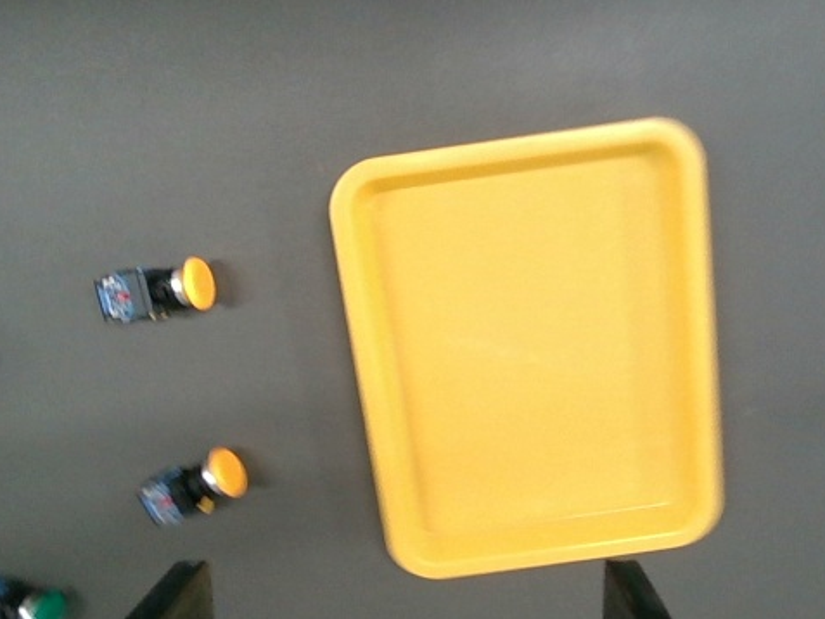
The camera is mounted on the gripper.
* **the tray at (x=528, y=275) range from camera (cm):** 51.4
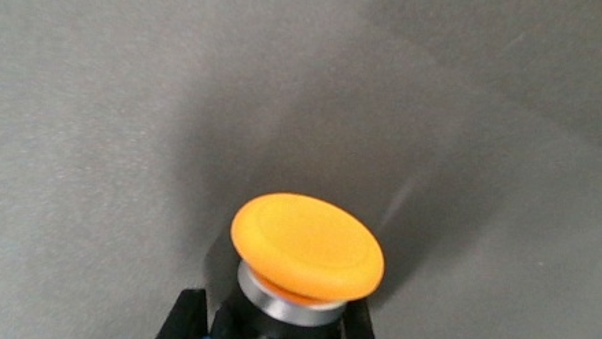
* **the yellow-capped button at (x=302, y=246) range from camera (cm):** 12.9
